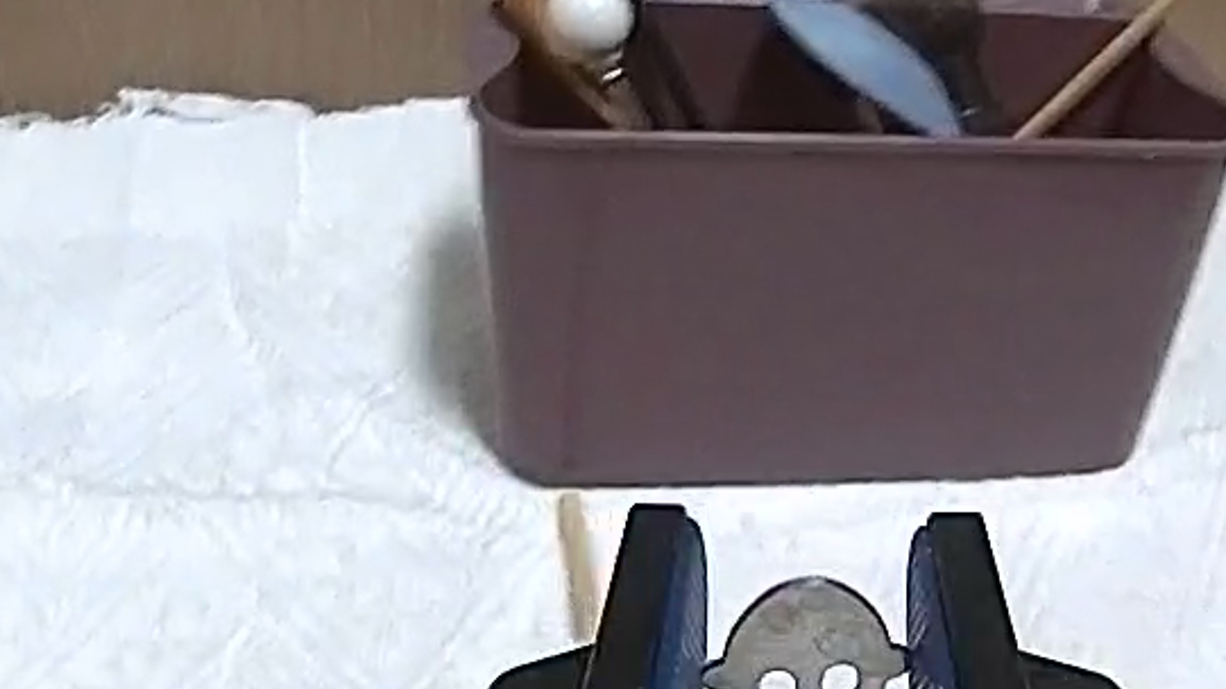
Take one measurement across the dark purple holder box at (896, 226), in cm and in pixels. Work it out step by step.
Physical size ≈ 17.6 cm
Endpoints: (485, 238), (1212, 218)
Apparent size = √((1212 − 485)² + (238 − 218)²) = 727 px
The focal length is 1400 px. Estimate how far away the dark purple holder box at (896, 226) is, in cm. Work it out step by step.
Depth = focal length × physical size / apparent size = 1400 × 17.6 / 727 = 33.9 cm
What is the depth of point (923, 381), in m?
0.35
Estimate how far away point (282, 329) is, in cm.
38.5
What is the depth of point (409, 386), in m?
0.37
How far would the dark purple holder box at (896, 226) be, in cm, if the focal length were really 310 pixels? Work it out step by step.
Depth = focal length × physical size / apparent size = 310 × 17.6 / 727 = 7.5 cm
